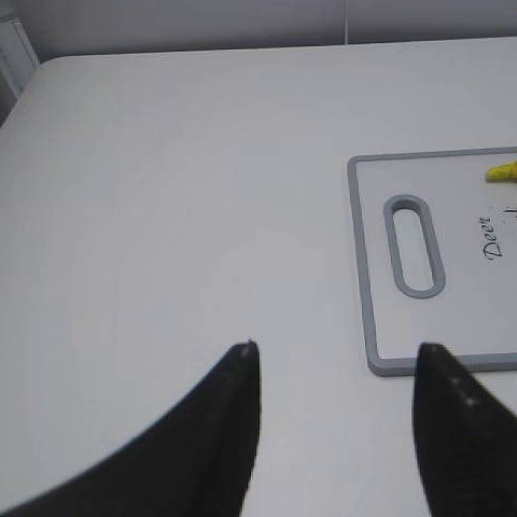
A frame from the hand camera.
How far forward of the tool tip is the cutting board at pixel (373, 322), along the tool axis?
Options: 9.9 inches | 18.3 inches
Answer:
9.9 inches
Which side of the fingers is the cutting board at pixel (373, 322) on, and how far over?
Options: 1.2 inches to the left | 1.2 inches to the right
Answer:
1.2 inches to the right
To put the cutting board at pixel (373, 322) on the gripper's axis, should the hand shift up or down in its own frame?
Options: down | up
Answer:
down
